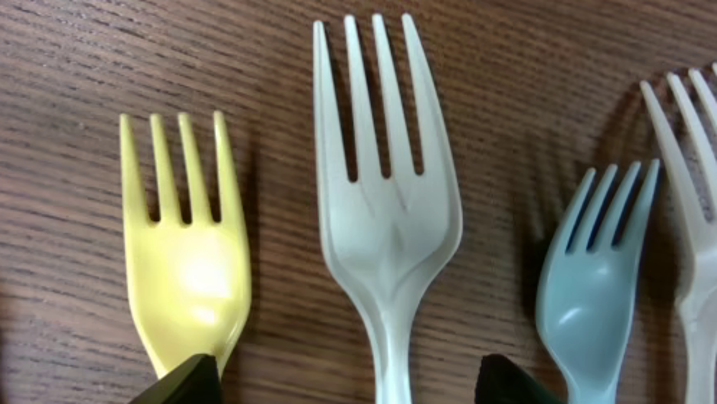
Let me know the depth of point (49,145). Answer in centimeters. I'd estimate 9.4 centimeters.
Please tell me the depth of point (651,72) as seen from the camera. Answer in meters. Depth: 0.107 meters.
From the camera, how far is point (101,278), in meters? Around 0.102 meters.
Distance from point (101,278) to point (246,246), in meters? I get 0.034 meters.
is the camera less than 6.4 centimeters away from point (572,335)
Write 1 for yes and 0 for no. 0
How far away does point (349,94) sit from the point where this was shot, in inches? 3.9 inches or so.
